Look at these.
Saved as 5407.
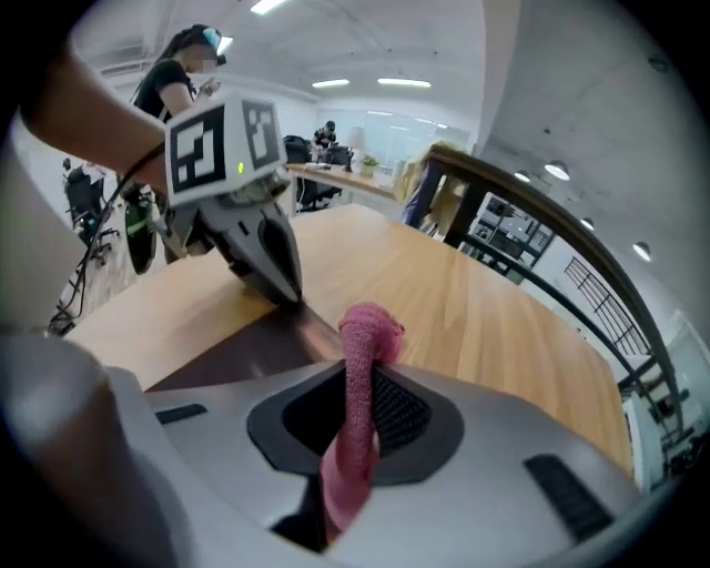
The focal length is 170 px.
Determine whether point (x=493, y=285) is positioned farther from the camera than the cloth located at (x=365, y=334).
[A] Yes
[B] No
[A] Yes
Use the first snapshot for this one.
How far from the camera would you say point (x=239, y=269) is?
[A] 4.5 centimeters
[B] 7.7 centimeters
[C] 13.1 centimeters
[C] 13.1 centimeters
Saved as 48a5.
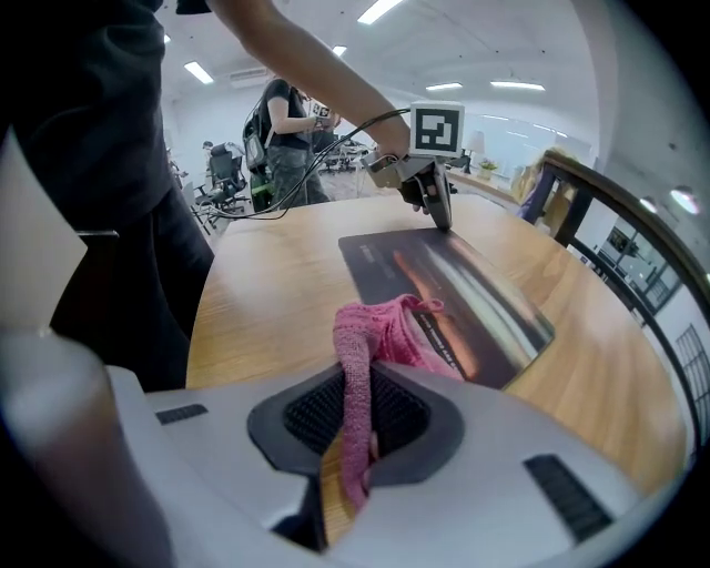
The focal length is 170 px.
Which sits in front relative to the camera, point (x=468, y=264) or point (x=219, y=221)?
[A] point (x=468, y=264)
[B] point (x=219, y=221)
[A] point (x=468, y=264)
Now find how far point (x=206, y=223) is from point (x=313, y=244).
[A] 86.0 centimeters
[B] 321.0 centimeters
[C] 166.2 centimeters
[B] 321.0 centimeters
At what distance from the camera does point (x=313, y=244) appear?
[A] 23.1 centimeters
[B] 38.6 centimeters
[A] 23.1 centimeters
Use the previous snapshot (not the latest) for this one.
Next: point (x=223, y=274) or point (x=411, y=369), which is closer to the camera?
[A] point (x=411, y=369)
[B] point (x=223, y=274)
[A] point (x=411, y=369)
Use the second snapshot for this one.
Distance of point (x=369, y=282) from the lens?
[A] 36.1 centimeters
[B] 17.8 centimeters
[B] 17.8 centimeters
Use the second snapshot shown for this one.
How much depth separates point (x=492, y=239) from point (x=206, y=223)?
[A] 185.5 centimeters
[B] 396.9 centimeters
[A] 185.5 centimeters
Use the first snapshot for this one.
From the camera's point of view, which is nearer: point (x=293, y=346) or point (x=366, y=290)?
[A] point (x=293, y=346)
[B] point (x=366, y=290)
[A] point (x=293, y=346)
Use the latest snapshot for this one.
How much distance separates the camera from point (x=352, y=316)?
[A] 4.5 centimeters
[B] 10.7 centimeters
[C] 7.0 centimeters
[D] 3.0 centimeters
[B] 10.7 centimeters
